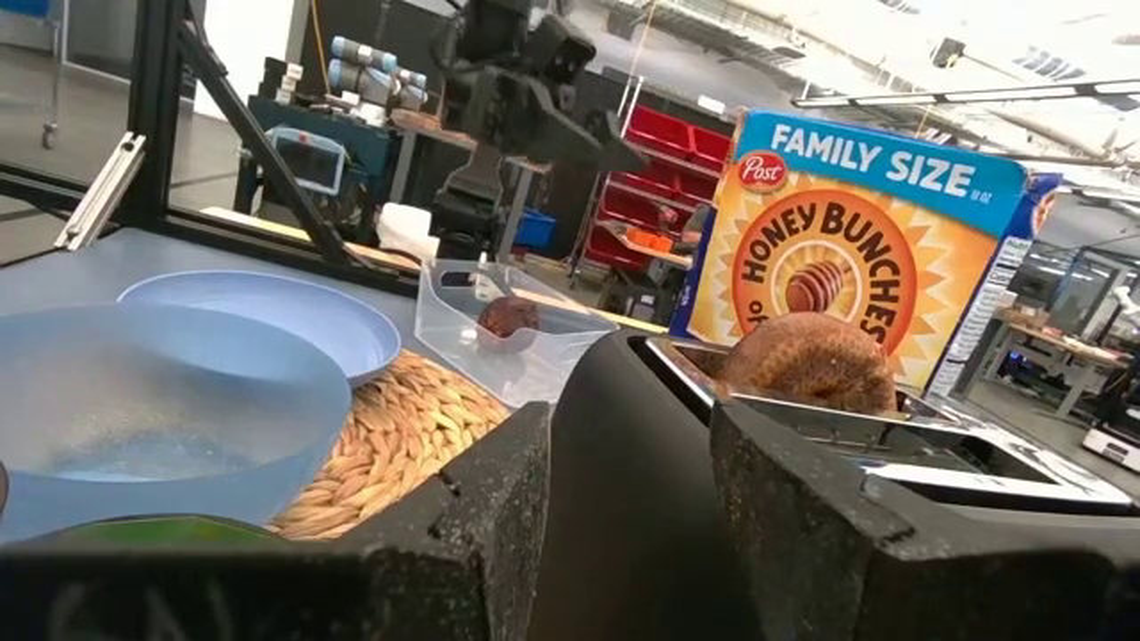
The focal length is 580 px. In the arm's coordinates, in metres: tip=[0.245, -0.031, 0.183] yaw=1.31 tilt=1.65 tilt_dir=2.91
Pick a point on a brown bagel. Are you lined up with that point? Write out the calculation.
Brown bagel: pixel (811, 364)
Going straight down, the gripper lands: below the image
Error right in the image ≈ 0.089 m
Error up in the image ≈ 0.117 m
Image right, in the arm's axes = (cos(yaw), sin(yaw)) = (cos(1.31), sin(1.31)) = (0.258, 0.966)
Image up, in the arm's axes = (-sin(yaw), cos(yaw)) = (-0.966, 0.258)
Move = error right · image right + error up · image up = 0.089 · (0.258, 0.966) + 0.117 · (-0.966, 0.258) = (-0.090, 0.116) m
New position = tip + move = (0.245, -0.031) + (-0.090, 0.116) = (0.155, 0.085) m
Length of the move = √((-0.090)² + 0.116²) = 0.147 m
Lined up (within 0.02 m)? 0.147 ≥ 0.02, so no
